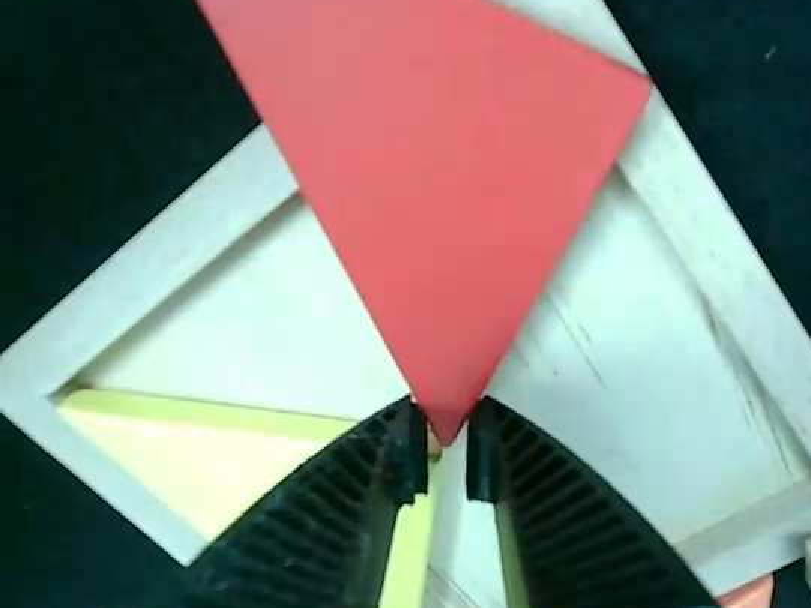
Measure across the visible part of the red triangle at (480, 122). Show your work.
Real size ~ 4.8 cm
Edges: (317, 212), (601, 56)
Size in pixels = sqrt((601 - 317)**2 + (212 - 56)**2) = 324 px
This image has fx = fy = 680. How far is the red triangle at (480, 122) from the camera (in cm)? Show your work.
Depth = focal length * real size / size in pixels = 680 * 4.8 / 324 = 10.1 cm
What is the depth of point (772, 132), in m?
0.10
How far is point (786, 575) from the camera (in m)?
0.14
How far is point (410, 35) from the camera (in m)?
0.10
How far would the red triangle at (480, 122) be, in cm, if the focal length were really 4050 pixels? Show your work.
Depth = focal length * real size / size in pixels = 4050 * 4.8 / 324 = 60.0 cm
